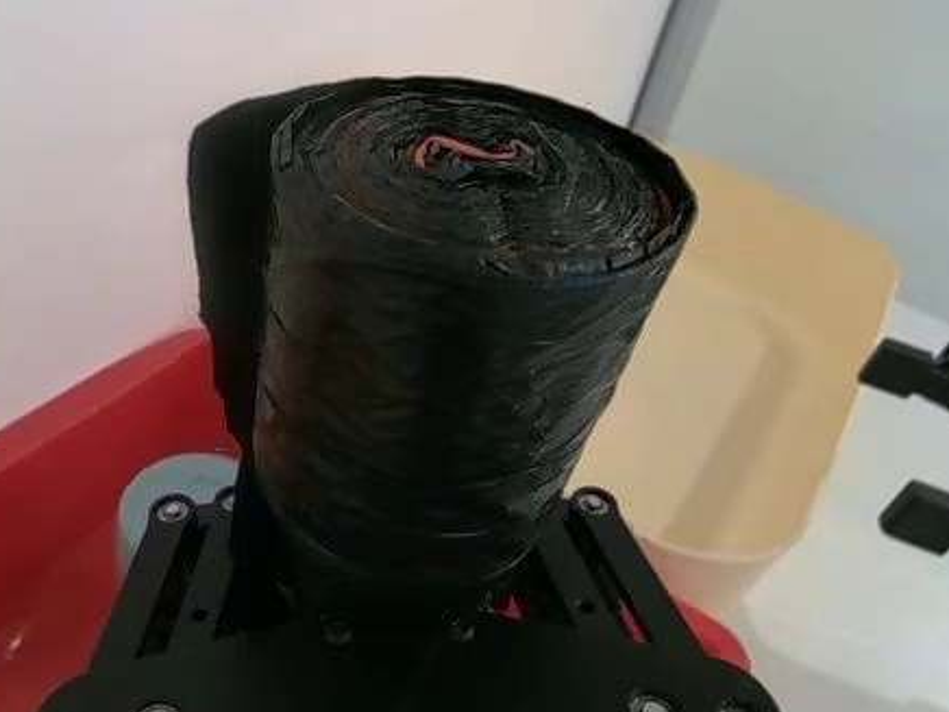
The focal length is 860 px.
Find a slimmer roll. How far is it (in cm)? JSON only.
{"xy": [477, 238], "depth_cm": 8.5}
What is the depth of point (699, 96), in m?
0.671
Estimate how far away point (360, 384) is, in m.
0.094
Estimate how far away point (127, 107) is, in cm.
27.6
